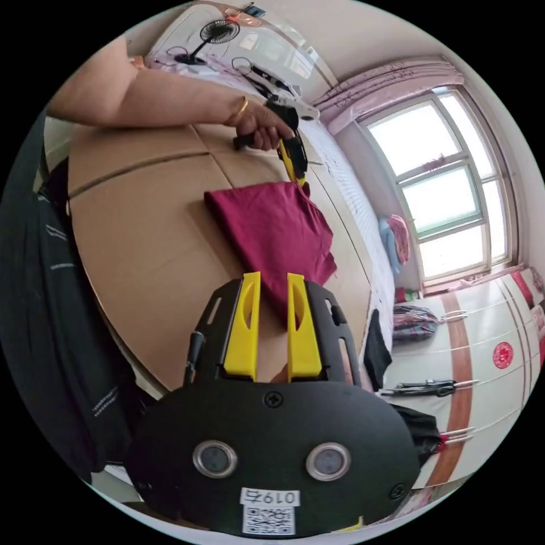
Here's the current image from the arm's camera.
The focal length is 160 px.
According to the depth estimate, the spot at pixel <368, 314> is 0.81 m from the camera.
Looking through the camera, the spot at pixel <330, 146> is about 1.53 m away.
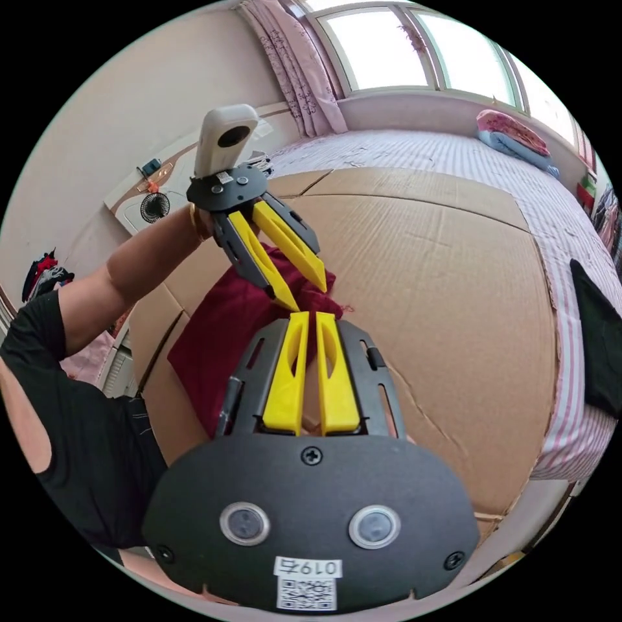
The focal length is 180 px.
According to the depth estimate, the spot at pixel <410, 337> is 0.25 m from the camera.
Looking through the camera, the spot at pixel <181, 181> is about 1.17 m away.
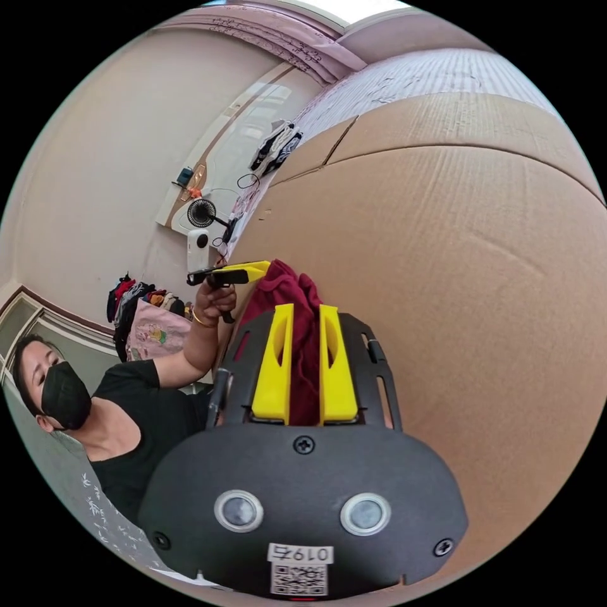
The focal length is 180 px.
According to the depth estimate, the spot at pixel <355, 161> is 0.36 m from the camera.
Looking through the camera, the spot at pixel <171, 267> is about 1.69 m away.
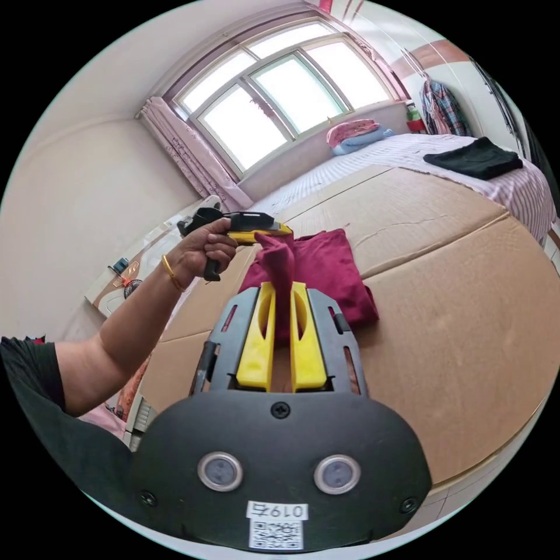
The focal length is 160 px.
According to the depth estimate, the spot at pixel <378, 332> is 0.20 m from the camera.
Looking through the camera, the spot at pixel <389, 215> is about 0.36 m away.
